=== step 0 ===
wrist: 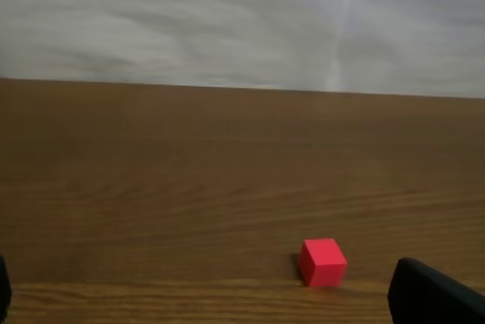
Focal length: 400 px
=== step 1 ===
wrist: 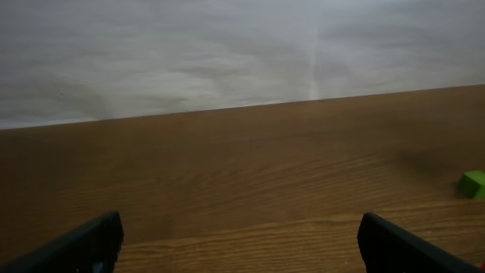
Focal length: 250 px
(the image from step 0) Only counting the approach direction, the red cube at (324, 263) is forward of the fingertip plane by 16.0 centimetres.
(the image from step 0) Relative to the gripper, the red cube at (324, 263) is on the right.
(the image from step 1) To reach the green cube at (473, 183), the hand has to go right.
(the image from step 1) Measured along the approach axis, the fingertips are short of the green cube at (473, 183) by 21.4 centimetres.
